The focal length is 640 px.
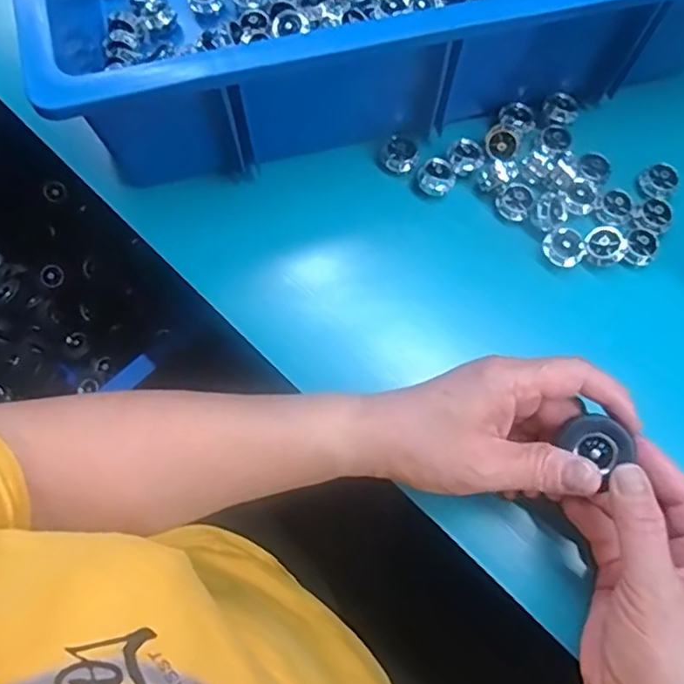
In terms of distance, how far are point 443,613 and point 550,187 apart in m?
0.365

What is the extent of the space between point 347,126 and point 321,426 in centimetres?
21.5

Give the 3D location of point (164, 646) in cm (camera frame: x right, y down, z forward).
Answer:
(-6.4, 11.0, 23.5)

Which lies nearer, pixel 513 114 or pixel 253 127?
pixel 253 127

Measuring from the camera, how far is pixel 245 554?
48.6 centimetres

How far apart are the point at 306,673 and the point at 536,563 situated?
0.150 metres

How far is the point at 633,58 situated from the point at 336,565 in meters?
0.467

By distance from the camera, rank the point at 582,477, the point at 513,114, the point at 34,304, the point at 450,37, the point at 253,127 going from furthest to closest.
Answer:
the point at 34,304 > the point at 513,114 > the point at 253,127 > the point at 450,37 > the point at 582,477

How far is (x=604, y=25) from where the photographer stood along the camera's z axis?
15.21 inches

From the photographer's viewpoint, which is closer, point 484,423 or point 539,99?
point 484,423

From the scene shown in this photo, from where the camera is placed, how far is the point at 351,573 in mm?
580

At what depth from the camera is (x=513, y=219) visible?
0.418m

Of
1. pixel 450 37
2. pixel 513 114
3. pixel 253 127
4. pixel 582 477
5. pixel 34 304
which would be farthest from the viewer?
pixel 34 304

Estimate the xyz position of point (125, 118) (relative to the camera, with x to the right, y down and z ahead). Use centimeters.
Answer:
(-11.6, -12.1, 34.6)

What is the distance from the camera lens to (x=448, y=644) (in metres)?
0.539

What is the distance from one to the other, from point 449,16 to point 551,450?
0.765 feet

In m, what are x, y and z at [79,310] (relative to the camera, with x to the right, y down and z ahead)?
(-0.253, -0.030, 0.627)

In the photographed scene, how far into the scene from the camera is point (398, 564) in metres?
0.577

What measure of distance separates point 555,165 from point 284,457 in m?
0.260

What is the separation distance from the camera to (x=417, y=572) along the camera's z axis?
571mm

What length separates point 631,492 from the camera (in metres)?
0.299

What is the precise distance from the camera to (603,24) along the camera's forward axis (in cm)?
38.4

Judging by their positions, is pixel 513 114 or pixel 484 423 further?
pixel 513 114
